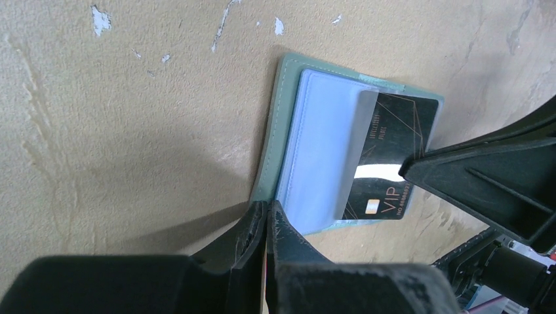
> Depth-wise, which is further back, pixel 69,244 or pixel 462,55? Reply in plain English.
Pixel 462,55, I'd say.
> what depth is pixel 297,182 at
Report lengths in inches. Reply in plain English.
6.3 in or so.
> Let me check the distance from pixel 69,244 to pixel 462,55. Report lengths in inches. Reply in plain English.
About 11.2 in.
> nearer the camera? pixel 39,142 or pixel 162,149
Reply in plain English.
Going with pixel 39,142.
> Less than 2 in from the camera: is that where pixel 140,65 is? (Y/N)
N
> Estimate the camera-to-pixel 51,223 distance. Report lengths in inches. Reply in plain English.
Somewhere near 4.0 in.
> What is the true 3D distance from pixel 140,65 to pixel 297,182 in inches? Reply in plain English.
Best guess: 3.8 in.
